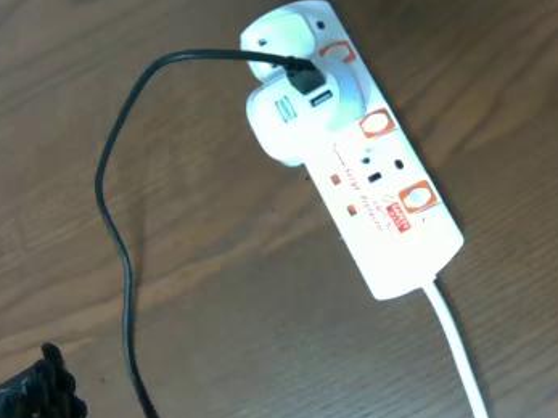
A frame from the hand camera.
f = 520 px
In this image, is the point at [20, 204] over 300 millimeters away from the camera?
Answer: Yes.
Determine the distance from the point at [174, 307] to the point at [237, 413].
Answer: 84 millimeters.
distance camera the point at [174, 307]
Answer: 377 millimeters.
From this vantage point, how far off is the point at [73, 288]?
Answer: 401 millimeters.
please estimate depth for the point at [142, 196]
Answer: 394 millimeters.
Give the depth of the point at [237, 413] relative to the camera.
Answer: 356 millimeters.
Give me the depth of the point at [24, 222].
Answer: 419 millimeters.
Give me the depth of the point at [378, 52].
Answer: 357 millimeters.
